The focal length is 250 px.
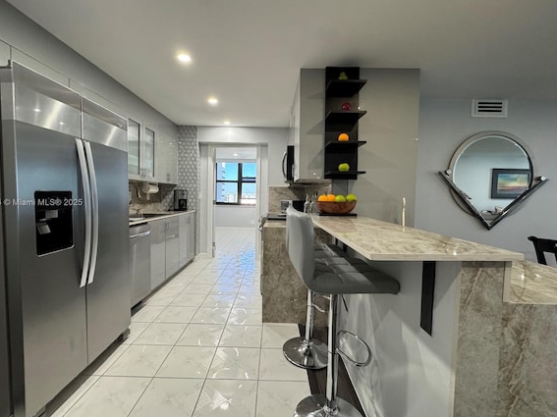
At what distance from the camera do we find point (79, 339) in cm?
157

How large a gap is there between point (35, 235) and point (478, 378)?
198cm

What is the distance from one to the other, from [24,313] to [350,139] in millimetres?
2693

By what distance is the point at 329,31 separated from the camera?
1.89m

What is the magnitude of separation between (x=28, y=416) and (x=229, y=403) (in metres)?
1.02

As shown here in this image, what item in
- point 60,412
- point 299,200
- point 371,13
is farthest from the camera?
point 299,200

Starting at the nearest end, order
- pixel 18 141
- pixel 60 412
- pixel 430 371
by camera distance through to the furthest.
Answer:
pixel 430 371, pixel 18 141, pixel 60 412

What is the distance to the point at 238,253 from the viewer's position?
5448 mm

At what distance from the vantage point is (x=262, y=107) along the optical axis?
3.59m

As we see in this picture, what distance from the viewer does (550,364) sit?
816 mm

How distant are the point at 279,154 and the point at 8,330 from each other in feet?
13.3

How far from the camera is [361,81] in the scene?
7.51 feet

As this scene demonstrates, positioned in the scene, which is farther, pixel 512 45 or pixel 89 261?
pixel 512 45

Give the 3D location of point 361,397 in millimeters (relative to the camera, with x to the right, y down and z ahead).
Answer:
(493, 1139, 1545)

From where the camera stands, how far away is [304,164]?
2607mm

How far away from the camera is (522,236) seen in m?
3.38

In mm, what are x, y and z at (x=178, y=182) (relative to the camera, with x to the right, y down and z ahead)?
(-1903, -506, 4655)

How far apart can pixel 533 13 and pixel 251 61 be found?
2.09 m

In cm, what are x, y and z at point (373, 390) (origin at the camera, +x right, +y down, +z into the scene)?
(51, 98, 139)

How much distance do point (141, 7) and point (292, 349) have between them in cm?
273

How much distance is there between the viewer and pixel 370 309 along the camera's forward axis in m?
1.51

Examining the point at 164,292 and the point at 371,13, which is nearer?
the point at 371,13

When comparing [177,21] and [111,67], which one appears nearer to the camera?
[177,21]
